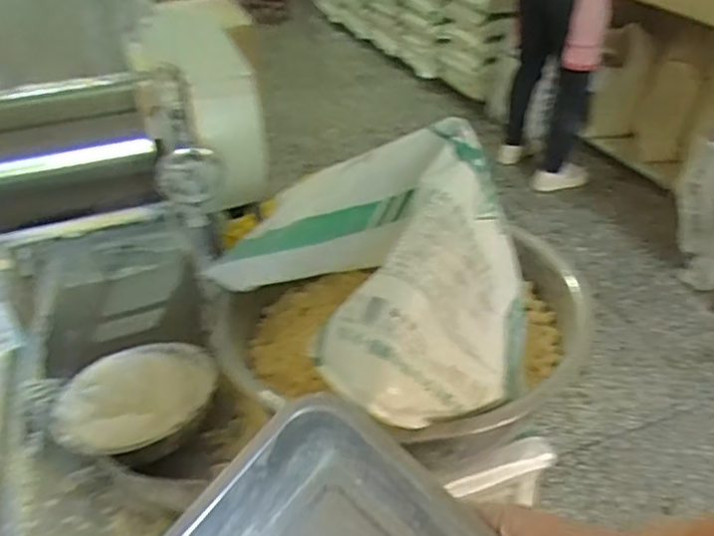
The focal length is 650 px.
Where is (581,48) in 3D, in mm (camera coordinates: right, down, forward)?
(825, -808, 2391)

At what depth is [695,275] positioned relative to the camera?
2.100 metres

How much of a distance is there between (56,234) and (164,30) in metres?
0.363

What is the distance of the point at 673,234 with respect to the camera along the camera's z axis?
230.1cm

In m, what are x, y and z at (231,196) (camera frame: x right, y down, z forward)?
(-0.200, -0.113, 1.042)

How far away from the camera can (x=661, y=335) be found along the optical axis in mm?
1952

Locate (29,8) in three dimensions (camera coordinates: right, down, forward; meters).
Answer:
(-0.616, -0.488, 1.233)

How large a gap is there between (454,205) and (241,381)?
34.7 cm

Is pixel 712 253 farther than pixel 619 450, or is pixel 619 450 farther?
pixel 712 253

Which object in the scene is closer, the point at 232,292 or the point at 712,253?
the point at 232,292

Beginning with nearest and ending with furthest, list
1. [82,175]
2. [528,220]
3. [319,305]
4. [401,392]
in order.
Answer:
[401,392], [82,175], [319,305], [528,220]

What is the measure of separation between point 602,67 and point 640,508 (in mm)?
1703

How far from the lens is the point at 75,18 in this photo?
1257mm

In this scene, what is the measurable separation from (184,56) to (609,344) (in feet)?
4.698

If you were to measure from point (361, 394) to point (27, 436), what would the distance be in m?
0.662

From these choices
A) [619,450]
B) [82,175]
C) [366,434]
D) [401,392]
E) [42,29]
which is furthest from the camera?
[619,450]

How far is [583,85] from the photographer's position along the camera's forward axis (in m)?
2.716

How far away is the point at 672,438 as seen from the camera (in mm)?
1625

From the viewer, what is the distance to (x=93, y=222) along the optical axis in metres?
1.033

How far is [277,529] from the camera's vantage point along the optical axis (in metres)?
0.502

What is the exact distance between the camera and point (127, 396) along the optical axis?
1.032 meters

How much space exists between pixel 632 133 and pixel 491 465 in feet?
6.855

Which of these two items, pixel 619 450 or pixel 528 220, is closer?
pixel 619 450
